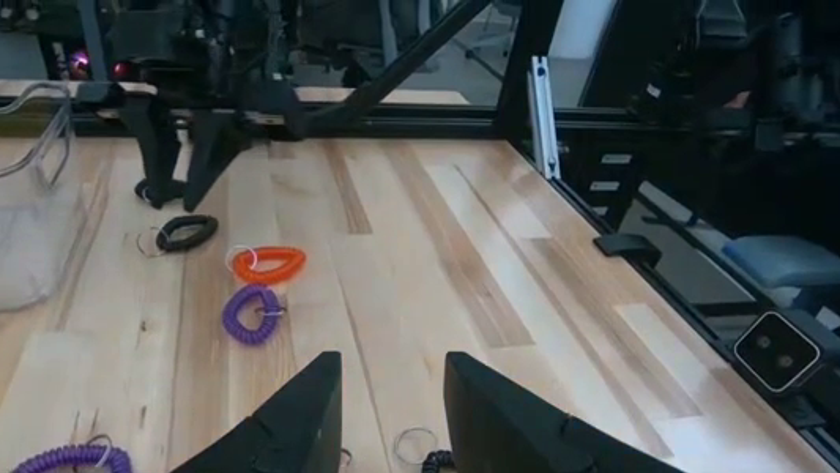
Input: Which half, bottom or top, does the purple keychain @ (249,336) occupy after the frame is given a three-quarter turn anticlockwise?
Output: top
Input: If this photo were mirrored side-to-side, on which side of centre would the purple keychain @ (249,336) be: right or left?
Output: right
